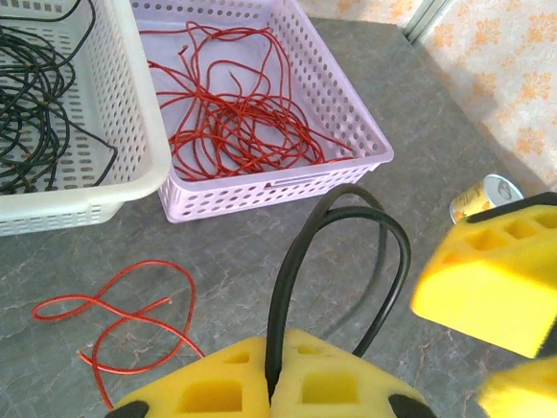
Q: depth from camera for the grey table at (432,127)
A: 25.3 in
